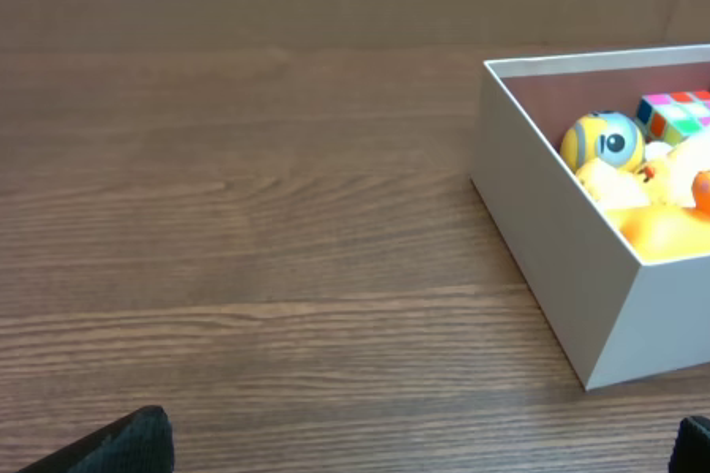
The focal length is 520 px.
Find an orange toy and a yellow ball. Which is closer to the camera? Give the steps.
Orange toy: at (671, 233), depth ≈ 25.9 cm
Yellow ball: at (604, 133), depth ≈ 34.5 cm
Depths: 25.9 < 34.5
Answer: orange toy
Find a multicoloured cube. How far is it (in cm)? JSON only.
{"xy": [679, 114], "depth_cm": 35.7}
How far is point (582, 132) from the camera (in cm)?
35.3
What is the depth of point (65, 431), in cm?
23.3
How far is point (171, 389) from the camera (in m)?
0.250
